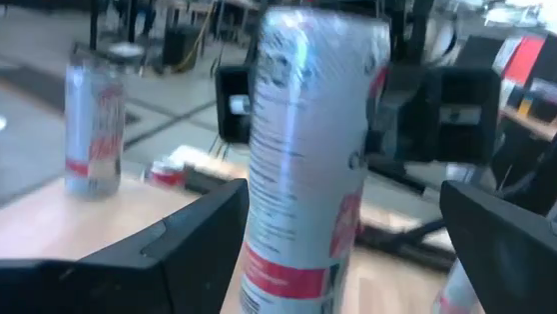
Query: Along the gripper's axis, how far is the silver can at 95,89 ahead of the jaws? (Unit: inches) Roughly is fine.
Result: Close to 9in.
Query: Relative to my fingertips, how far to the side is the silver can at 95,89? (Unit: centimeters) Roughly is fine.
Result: Roughly 24cm to the left.
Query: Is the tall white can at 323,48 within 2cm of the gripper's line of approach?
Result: no
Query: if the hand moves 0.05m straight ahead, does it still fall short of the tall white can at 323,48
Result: no
